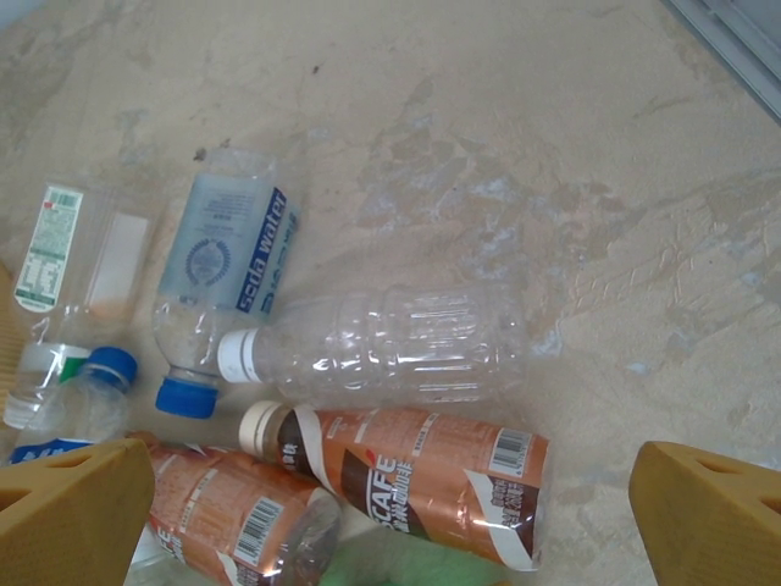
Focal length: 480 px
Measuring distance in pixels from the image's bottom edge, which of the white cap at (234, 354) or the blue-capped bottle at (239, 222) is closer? the white cap
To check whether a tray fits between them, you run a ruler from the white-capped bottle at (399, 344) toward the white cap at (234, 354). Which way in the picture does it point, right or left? left
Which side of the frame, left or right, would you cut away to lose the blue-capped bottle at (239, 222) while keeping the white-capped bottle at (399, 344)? left
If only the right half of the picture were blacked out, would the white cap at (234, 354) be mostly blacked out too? no
